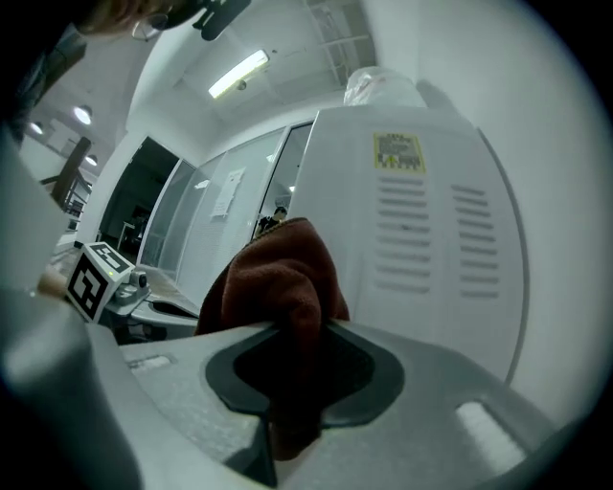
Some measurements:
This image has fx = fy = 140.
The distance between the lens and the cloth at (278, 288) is 9.2 cm.
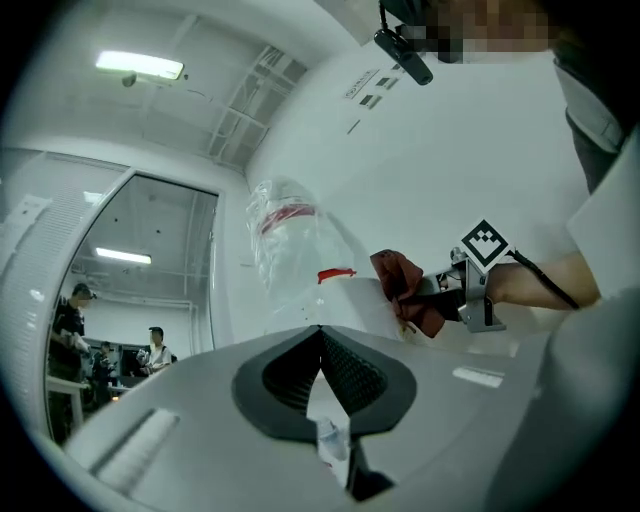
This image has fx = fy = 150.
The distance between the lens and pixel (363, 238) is 46.0 cm.
